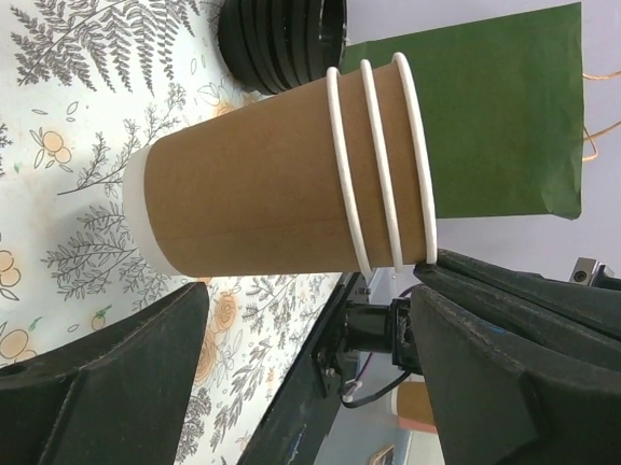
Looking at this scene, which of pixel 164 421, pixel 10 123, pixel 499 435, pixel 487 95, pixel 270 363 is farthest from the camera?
pixel 487 95

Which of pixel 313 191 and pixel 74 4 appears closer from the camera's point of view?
pixel 313 191

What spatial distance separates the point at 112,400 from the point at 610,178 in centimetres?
70.7

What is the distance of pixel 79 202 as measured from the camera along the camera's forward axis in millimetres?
214

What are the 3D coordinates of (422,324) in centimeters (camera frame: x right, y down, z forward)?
(3.6, 3.0, 13.5)

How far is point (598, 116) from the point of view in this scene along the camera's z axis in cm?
57.7

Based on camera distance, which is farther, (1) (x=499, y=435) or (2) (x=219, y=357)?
(2) (x=219, y=357)

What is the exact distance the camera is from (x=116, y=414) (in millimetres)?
82

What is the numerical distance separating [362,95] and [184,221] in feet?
0.264

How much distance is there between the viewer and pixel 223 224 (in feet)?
0.520

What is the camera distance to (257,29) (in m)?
0.305

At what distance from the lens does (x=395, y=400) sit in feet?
2.663

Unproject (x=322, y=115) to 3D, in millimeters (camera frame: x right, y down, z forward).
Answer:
(4, -39, 143)

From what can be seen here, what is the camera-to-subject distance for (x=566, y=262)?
668 mm

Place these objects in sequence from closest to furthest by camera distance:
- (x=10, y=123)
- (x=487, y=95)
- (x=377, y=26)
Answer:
1. (x=10, y=123)
2. (x=487, y=95)
3. (x=377, y=26)

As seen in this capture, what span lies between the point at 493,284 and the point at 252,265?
92mm

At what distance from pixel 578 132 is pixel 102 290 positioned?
43.7 cm

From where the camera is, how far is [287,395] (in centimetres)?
41.5

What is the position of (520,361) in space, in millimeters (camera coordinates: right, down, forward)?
(40, 25, 80)

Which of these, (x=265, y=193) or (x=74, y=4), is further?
(x=74, y=4)

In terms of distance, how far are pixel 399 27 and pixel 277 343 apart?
495 millimetres

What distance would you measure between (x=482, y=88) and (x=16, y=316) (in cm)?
44.7

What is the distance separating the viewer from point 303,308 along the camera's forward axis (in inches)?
17.88
